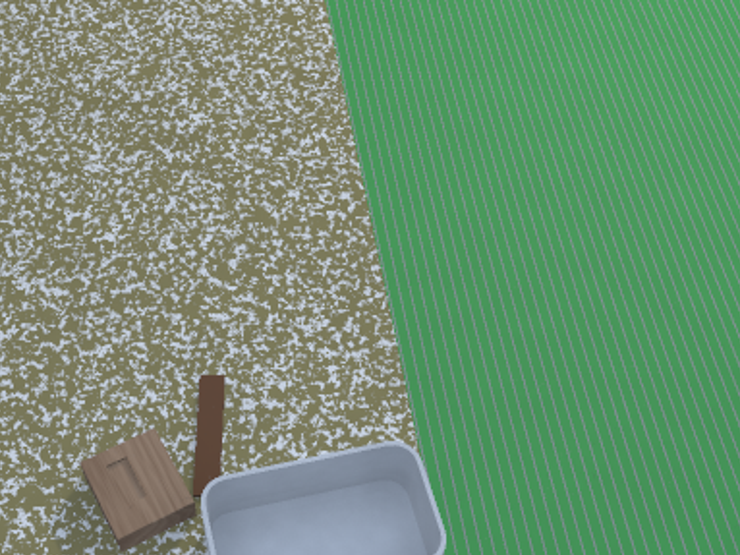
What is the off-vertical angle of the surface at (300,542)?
90°
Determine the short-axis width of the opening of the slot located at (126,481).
1.7 cm
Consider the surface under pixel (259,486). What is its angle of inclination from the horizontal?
90°
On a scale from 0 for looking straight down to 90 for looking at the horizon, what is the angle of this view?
36°
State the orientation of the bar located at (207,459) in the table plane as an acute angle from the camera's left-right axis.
88°
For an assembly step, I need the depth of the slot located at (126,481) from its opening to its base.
0.3 cm
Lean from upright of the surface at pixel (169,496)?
90°
